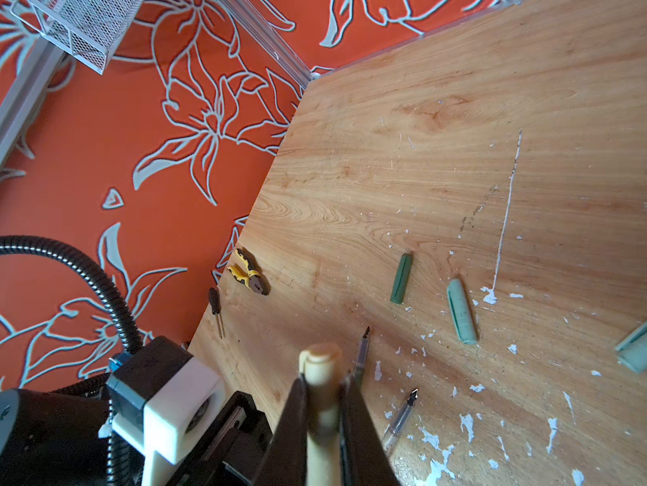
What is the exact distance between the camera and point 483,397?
0.783 ft

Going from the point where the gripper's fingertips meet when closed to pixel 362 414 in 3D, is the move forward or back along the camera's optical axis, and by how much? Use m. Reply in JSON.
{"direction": "back", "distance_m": 0.021}

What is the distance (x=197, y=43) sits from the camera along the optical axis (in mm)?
590

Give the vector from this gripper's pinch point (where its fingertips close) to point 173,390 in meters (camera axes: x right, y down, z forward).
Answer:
(-0.072, 0.018, 0.037)

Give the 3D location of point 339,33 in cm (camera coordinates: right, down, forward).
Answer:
(3.3, -42.3, 57.4)

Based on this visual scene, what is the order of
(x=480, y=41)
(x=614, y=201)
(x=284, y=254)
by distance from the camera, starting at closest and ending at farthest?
(x=614, y=201), (x=480, y=41), (x=284, y=254)

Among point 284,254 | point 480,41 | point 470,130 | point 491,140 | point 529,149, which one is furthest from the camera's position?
point 284,254

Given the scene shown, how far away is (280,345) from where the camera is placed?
442mm

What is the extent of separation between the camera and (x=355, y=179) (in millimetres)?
454

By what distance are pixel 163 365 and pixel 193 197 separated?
0.579 metres

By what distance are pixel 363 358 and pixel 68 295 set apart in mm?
596

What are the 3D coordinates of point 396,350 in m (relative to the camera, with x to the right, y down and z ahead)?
(0.081, 0.112, 0.307)

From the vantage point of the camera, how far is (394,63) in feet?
1.605

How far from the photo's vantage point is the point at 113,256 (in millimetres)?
576

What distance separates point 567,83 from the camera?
27.6 cm

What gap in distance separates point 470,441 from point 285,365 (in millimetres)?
258

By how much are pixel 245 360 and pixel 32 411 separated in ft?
1.144

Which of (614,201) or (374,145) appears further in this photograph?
(374,145)

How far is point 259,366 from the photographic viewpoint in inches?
18.09

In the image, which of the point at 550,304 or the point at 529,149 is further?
the point at 529,149

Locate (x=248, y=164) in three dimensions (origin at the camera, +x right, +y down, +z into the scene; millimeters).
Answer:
(-198, -195, 714)

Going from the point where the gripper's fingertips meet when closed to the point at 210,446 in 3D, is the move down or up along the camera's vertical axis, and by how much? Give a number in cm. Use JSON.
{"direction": "down", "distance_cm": 7.8}

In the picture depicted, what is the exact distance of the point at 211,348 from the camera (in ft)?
1.922

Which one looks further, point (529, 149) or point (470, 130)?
point (470, 130)

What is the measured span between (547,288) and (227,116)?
68.5 centimetres

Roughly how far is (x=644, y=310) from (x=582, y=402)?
0.075m

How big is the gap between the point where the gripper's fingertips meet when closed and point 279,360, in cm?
36.4
